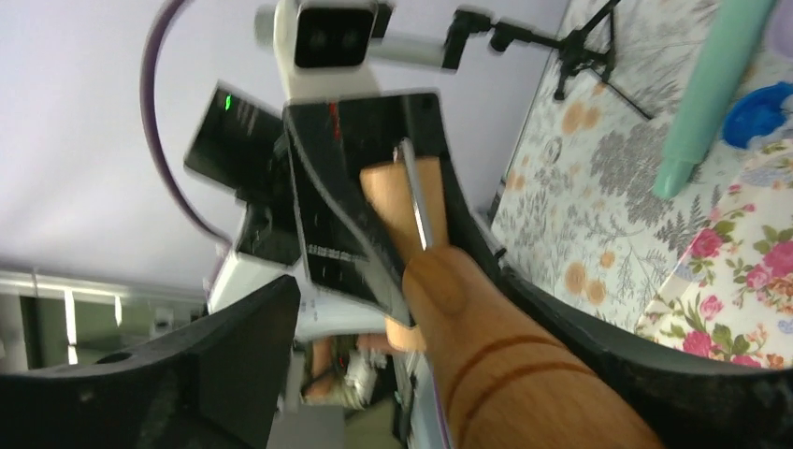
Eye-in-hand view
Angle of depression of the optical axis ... 12 deg
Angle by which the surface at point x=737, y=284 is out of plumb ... 87 deg
